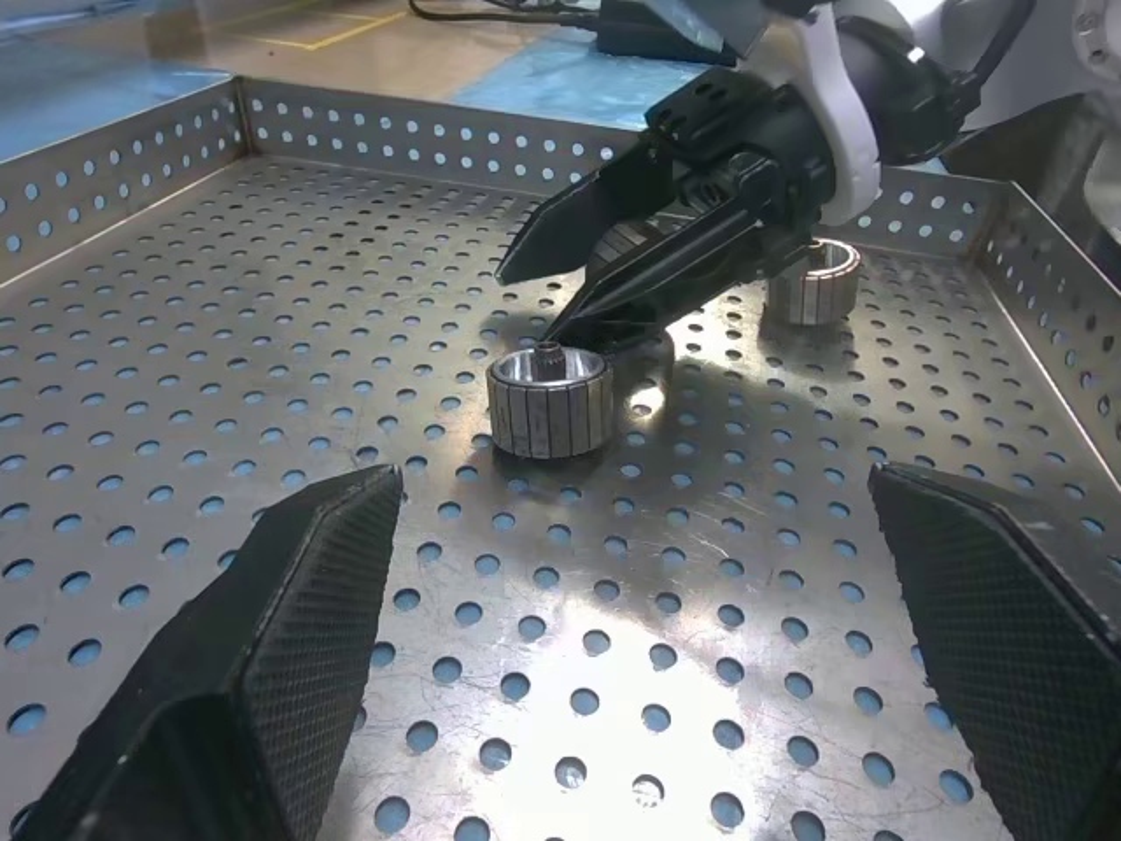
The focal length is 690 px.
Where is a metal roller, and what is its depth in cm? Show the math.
Pixel: (550, 389)
Endpoints: (489, 400), (612, 400)
Span in the image = 612 − 489 = 123 px
Actual span ≈ 3.5 cm
Depth = focal length × actual span ÷ span in the image = 690 × 3.5 ÷ 123 = 19.6 cm
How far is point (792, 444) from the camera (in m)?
0.214
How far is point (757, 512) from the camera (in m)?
0.189
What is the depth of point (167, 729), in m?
0.056
